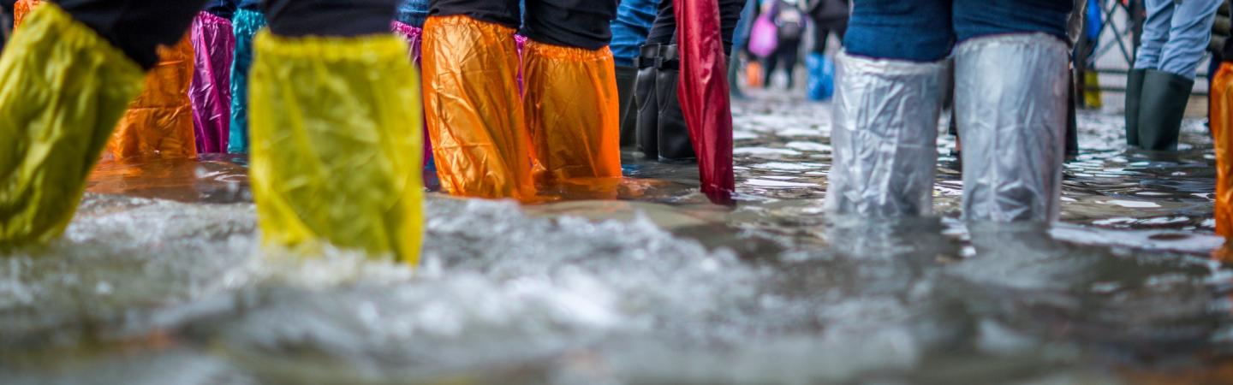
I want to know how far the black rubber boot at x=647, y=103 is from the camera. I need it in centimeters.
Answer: 429.1
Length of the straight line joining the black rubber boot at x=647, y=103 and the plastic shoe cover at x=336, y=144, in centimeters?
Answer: 181.0
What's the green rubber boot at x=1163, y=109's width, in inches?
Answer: 5.2
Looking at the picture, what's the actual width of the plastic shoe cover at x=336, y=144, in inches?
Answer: 10.5
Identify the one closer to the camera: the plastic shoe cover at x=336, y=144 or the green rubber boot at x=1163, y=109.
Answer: plastic shoe cover
